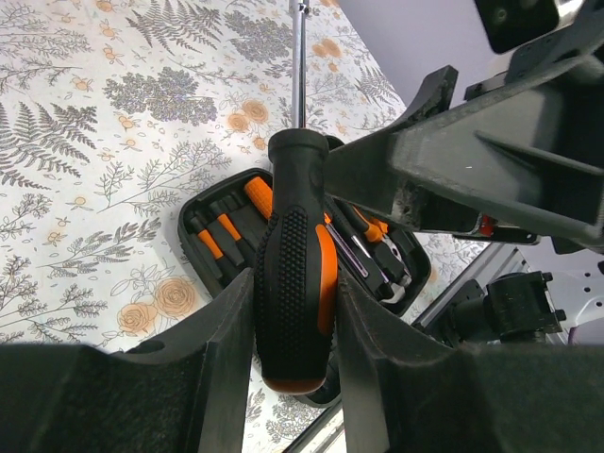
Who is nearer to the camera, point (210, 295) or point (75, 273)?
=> point (75, 273)
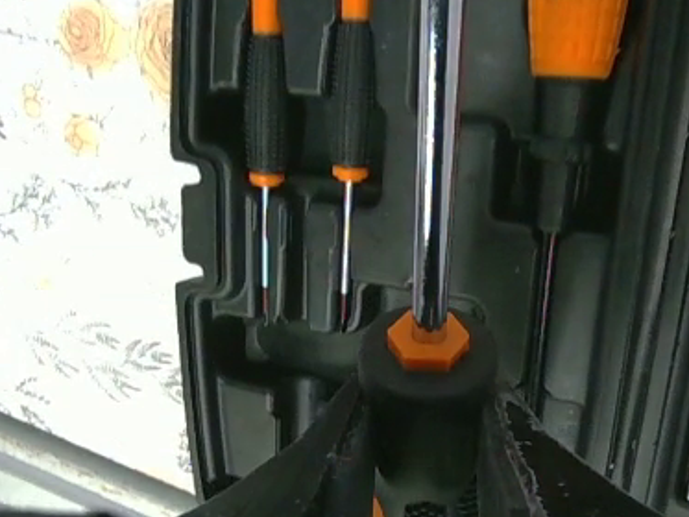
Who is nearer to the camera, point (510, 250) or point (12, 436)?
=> point (510, 250)
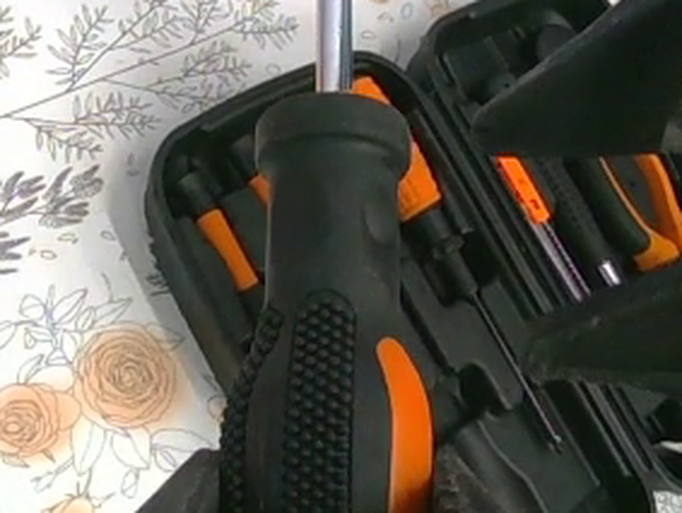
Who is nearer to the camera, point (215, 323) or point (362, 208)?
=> point (362, 208)
